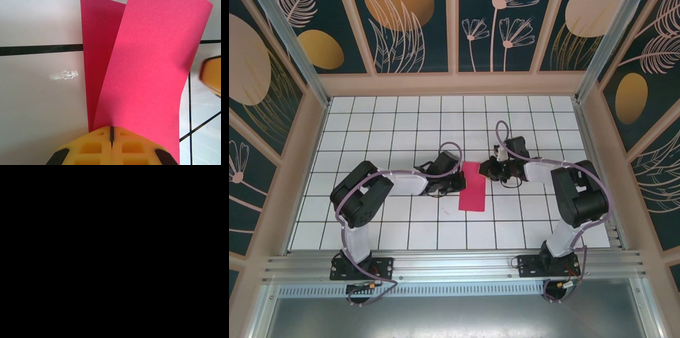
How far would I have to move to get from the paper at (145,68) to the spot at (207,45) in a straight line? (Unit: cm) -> 10.9 cm
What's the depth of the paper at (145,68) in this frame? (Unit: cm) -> 10.8 cm
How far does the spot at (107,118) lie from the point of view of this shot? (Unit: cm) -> 9.3 cm
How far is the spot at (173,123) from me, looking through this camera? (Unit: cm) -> 13.4 cm
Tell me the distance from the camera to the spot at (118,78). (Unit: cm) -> 9.5 cm
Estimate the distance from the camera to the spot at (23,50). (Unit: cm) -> 6.6 cm
